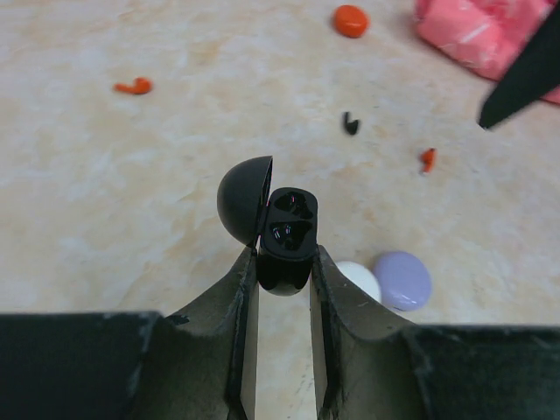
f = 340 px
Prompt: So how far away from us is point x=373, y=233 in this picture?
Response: 308mm

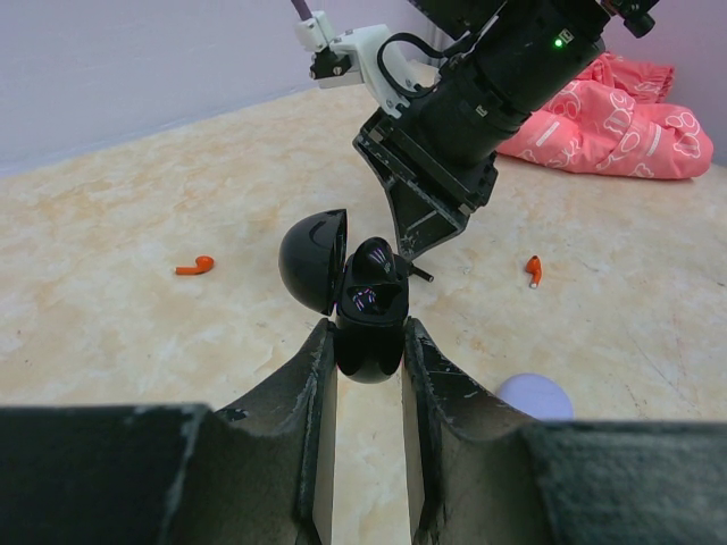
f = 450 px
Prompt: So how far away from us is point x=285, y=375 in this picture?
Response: 96mm

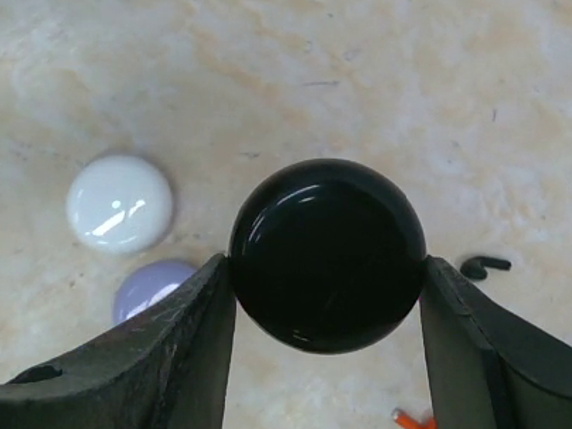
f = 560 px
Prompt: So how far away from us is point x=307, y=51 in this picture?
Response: 307mm

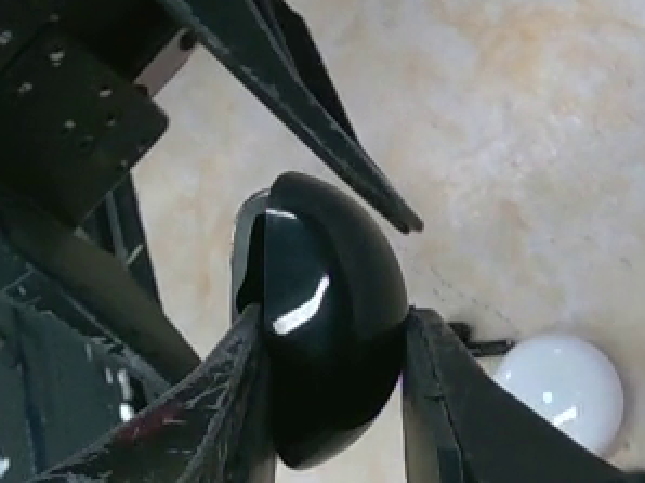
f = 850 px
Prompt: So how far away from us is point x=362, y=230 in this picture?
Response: 133mm

